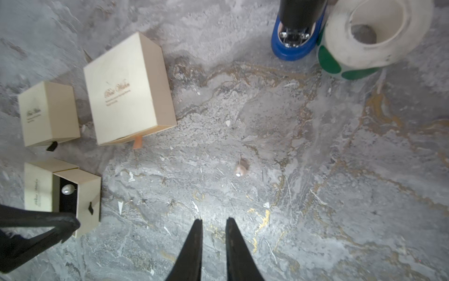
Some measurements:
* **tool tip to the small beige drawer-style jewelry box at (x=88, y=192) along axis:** 11 centimeters
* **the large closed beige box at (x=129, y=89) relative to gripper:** 10 centimeters to the left / 6 centimeters up / 11 centimeters forward
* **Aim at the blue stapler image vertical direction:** Up
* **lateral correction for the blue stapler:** 7 centimeters to the right
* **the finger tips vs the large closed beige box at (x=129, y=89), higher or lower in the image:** Lower
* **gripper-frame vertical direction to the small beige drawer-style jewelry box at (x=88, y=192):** Down
